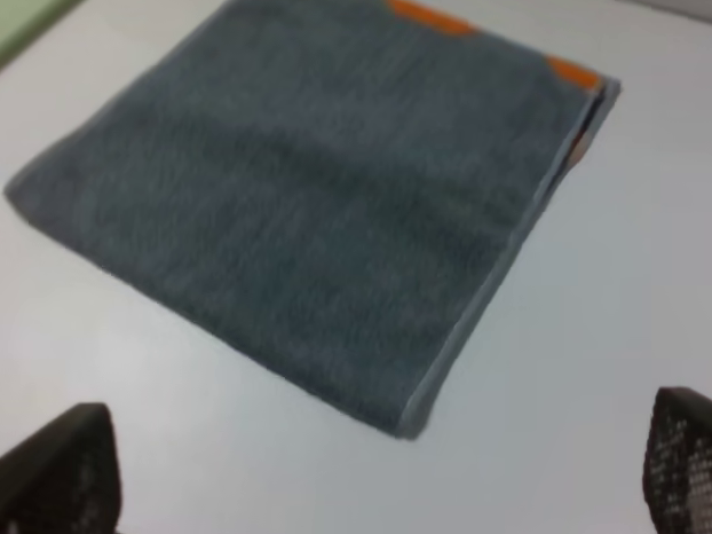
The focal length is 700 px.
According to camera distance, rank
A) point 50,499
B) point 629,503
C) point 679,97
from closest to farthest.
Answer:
point 50,499, point 629,503, point 679,97

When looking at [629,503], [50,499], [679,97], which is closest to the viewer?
[50,499]

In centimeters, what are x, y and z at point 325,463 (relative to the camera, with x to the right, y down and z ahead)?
(-1.7, 11.3, 40.1)

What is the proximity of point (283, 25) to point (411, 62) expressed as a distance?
113 millimetres

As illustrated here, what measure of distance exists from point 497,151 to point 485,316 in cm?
13.4

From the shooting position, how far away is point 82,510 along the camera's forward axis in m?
0.10

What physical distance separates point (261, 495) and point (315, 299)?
123 millimetres

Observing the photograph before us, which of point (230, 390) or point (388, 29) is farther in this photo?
point (388, 29)

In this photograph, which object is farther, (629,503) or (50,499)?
(629,503)

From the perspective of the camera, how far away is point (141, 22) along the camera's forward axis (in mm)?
587

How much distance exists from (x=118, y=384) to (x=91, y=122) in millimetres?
214

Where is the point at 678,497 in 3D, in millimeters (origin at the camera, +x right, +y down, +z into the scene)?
(47, 34, 102)

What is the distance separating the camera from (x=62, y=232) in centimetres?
47.9

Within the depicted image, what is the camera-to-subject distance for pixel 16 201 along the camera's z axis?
49.2 centimetres

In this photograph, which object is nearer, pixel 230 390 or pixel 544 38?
pixel 230 390

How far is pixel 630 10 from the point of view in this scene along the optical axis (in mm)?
596

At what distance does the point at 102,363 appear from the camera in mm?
432

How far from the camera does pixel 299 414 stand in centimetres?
41.5

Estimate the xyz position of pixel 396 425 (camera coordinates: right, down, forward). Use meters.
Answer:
(0.024, 0.092, 0.405)

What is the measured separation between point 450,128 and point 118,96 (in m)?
0.26

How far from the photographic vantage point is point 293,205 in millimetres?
486

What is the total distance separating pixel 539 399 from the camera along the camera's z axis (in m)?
0.42
